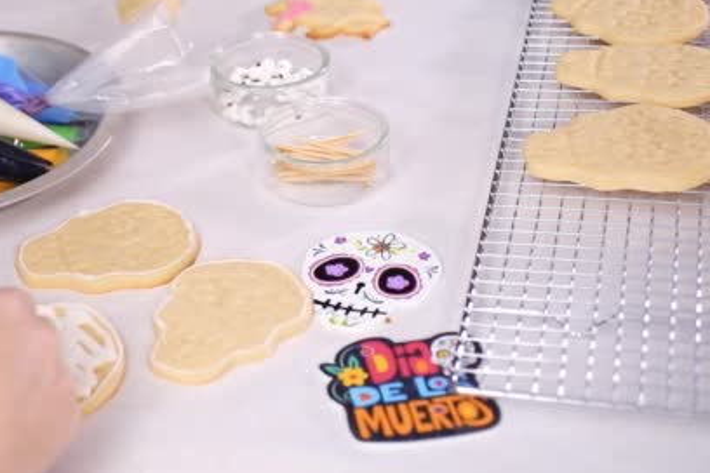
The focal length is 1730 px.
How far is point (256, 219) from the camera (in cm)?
91.3
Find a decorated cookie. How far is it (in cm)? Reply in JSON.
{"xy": [75, 348], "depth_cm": 82.6}
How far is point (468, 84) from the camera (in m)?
1.002
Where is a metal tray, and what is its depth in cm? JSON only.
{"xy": [0, 42], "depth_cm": 106.4}
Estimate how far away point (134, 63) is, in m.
1.005
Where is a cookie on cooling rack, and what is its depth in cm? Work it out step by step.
Pixel: (632, 13)
Endpoints: (552, 6), (709, 21)
Size in the image = √((709 − 552)² + (21 − 6)²) = 158 px
Physical size ≈ 9.0 cm
Depth = focal length × physical size ÷ size in the image = 1730 × 9.0 ÷ 158 = 98.5 cm
